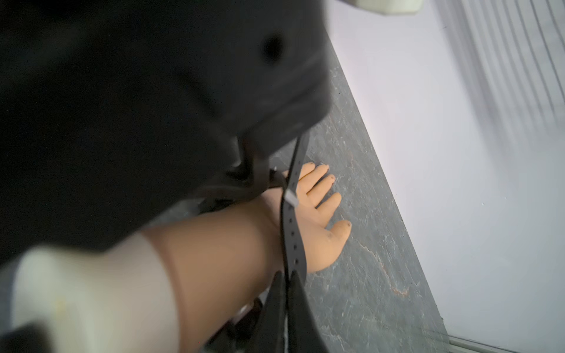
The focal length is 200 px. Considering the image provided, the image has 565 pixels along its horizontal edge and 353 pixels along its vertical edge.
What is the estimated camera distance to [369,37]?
0.370 meters

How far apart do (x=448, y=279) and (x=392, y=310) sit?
8.57 inches

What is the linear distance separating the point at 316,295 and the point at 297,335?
6.67 inches

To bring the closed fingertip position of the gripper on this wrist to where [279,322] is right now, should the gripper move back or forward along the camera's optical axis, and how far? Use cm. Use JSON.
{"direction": "back", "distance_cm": 3.0}

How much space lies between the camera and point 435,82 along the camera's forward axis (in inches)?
13.37

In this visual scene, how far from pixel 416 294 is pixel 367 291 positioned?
196 mm

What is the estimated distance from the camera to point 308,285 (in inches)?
8.08

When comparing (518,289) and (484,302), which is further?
(484,302)

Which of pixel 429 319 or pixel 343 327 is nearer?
pixel 343 327

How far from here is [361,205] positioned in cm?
32.3

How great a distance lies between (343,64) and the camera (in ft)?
1.329

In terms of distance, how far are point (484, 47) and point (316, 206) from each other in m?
0.342

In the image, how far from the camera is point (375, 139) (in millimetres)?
415

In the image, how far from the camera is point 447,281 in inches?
16.73

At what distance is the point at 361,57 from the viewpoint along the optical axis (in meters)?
0.387

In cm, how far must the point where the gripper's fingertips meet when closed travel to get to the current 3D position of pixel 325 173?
19.2

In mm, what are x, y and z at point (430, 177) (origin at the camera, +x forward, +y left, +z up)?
(387, -286, -10)

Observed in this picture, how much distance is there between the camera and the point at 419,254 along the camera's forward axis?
0.439 metres

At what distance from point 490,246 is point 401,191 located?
172 millimetres

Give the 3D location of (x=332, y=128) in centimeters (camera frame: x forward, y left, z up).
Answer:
(31.9, -7.9, 6.5)

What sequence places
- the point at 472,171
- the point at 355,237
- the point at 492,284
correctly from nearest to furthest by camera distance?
the point at 355,237 < the point at 472,171 < the point at 492,284

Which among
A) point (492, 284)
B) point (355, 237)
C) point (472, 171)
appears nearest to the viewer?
point (355, 237)

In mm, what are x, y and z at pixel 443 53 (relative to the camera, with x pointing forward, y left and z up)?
(323, -261, 179)

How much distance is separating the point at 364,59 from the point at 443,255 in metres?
0.409

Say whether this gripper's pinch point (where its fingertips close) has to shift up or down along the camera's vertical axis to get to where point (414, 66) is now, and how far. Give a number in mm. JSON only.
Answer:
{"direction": "up", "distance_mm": 224}

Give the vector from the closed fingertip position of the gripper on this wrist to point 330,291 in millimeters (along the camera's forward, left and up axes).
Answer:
(129, -52, -76)

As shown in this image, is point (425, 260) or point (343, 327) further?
point (425, 260)
